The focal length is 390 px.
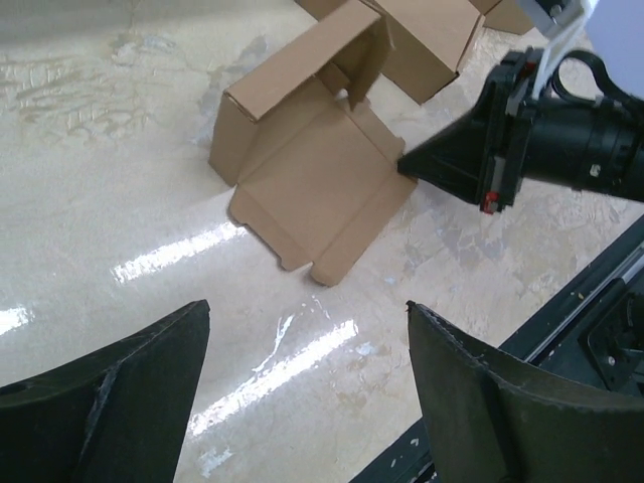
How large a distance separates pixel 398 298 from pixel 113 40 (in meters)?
0.286

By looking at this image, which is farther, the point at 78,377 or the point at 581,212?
the point at 581,212

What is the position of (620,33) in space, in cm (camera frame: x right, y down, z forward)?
(44.1, -31.9, 58.7)

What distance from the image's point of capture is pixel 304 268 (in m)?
0.297

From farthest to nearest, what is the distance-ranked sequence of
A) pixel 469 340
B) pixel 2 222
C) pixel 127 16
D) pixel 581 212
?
pixel 581 212 > pixel 127 16 > pixel 2 222 > pixel 469 340

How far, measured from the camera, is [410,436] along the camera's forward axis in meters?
0.308

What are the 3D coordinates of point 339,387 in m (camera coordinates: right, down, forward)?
(0.008, 0.106, 0.290)

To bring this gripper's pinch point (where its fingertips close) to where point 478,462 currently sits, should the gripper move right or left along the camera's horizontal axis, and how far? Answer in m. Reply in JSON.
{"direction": "right", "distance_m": 0.039}

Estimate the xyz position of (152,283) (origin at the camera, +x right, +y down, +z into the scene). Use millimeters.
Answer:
(-112, 24, 248)

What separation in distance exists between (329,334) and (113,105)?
0.219m

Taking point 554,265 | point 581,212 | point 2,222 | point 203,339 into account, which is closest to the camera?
point 203,339

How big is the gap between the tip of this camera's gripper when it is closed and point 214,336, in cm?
13.3

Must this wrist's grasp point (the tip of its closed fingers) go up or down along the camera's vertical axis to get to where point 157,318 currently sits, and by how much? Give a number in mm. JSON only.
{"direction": "down", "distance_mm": 22}

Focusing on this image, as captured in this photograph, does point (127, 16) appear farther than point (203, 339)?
Yes

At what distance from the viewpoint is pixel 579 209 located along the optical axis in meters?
0.477

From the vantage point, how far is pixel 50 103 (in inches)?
9.55

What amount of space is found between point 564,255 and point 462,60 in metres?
0.250

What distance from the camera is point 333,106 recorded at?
340 mm

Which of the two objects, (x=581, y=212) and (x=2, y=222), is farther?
(x=581, y=212)

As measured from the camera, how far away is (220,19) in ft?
1.013

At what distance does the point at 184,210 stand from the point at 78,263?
7.0 cm

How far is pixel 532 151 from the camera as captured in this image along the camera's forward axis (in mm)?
255

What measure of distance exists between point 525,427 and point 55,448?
7.6 cm

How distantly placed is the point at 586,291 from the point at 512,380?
1.514 ft

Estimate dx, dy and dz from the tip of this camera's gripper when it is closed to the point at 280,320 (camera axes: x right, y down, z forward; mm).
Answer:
(-26, 30, 132)

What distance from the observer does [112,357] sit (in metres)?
0.089

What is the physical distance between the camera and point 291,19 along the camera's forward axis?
1.116 ft
